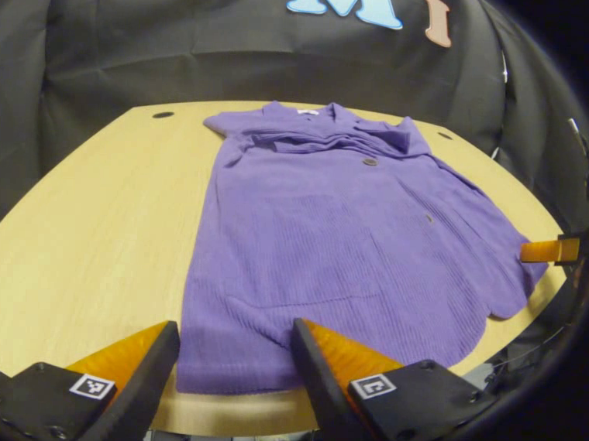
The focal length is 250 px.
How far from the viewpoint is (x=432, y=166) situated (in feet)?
1.390

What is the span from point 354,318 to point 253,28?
0.843 metres

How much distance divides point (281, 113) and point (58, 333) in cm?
63.8

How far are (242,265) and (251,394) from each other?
12.1 cm

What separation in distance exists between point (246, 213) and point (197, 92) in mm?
662

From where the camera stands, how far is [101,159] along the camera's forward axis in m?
0.331

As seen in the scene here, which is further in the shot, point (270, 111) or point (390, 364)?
point (270, 111)

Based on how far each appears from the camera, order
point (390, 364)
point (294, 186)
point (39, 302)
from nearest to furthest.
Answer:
point (390, 364) → point (39, 302) → point (294, 186)

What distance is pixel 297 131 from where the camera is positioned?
1.287ft

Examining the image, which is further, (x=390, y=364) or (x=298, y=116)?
(x=298, y=116)

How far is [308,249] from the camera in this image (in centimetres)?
23.1

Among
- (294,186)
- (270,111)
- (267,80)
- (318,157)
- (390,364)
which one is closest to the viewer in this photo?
(390,364)

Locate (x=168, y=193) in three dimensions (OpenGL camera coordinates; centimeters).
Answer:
(-15.5, 3.8, -27.7)

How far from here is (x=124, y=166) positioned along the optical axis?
1.042ft

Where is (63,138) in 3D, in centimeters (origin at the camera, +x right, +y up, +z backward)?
(-92.6, 39.8, -63.2)

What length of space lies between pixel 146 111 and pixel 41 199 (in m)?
0.512

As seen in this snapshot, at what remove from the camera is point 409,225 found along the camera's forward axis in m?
0.280

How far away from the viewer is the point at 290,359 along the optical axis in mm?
142

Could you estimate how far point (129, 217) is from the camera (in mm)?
232

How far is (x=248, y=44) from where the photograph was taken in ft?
1.875

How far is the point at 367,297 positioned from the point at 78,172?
463 millimetres

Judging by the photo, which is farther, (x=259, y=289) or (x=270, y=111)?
(x=270, y=111)

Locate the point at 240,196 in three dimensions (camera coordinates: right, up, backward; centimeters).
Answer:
(-6.2, 3.1, -28.1)
